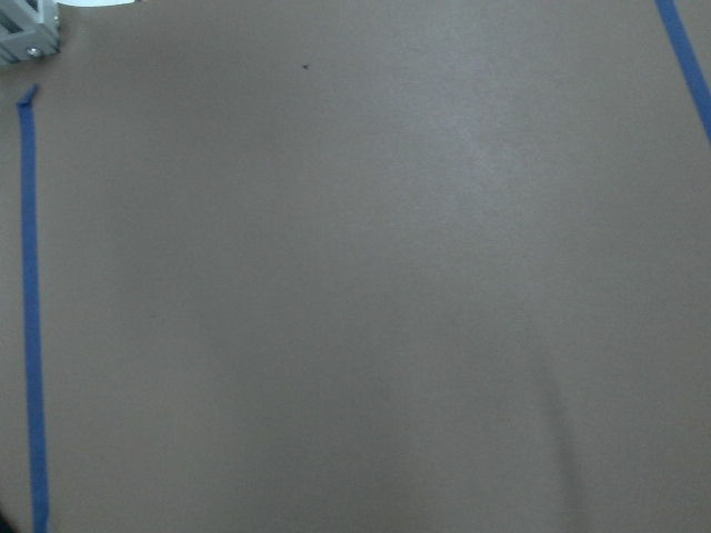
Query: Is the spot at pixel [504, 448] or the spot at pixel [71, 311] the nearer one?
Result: The spot at pixel [504, 448].
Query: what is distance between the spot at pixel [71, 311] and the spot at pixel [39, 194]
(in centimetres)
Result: 8.4 centimetres.
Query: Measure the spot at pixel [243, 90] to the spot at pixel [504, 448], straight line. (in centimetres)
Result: 26.2 centimetres.
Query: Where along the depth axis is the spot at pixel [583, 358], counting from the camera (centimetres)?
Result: 26.3 centimetres.
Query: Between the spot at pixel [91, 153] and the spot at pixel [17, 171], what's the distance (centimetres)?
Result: 5.3 centimetres.
